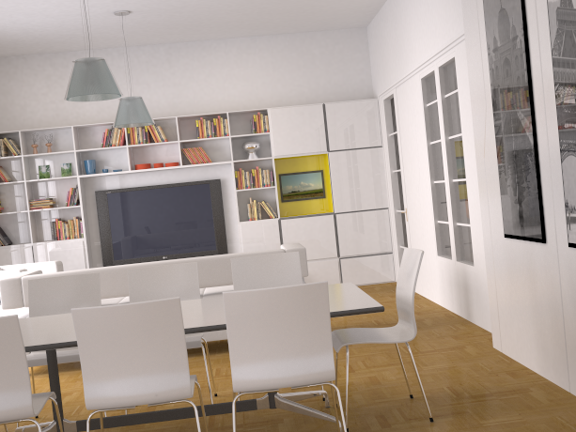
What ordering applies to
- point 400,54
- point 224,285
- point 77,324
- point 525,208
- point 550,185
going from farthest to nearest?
1. point 400,54
2. point 224,285
3. point 525,208
4. point 550,185
5. point 77,324

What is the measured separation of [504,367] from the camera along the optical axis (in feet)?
18.5

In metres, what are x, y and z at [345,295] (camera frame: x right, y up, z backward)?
(0.33, -0.45, -4.74)

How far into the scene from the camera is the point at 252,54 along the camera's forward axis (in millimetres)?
11387

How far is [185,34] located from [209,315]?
697 cm

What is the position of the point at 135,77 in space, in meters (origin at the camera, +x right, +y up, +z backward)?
(-2.04, 1.86, -11.31)

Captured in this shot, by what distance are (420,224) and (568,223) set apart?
4.73 meters

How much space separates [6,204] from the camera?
11.2 meters

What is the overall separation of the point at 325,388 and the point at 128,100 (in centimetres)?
476

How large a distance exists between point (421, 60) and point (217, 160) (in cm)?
376

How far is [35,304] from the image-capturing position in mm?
5625

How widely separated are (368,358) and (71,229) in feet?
19.0

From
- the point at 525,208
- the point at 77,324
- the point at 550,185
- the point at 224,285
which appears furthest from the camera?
the point at 224,285

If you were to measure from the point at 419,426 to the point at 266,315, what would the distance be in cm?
132

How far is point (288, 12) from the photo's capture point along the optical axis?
397 inches

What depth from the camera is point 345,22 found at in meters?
11.0

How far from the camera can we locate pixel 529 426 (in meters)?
4.28

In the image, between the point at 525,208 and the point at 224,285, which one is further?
the point at 224,285

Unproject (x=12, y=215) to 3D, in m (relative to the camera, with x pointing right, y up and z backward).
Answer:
(-3.64, 0.01, -11.16)

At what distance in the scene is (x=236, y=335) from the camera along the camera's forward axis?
3770mm

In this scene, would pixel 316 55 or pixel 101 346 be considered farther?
pixel 316 55

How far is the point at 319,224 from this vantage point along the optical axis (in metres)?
11.1

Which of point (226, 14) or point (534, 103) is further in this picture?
point (226, 14)
